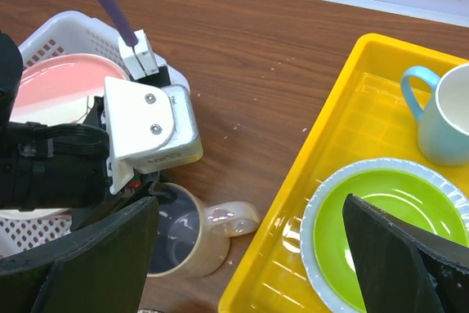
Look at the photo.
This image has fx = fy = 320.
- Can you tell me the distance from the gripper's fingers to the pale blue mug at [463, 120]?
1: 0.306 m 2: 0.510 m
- 1: 0.306 m
